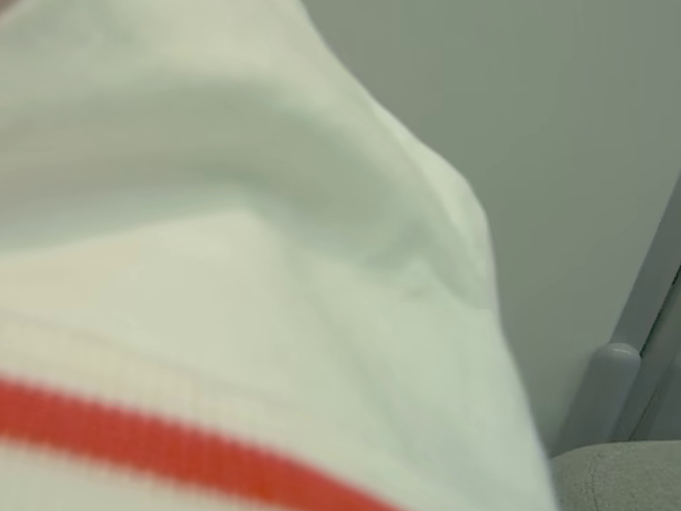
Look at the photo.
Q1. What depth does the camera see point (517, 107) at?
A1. 59.5 cm.

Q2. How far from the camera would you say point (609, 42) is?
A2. 57.3 cm.

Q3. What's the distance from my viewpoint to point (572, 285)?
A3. 67.9 cm.

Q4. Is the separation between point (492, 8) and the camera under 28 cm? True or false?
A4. False.

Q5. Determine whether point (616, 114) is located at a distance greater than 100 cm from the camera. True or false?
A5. False.

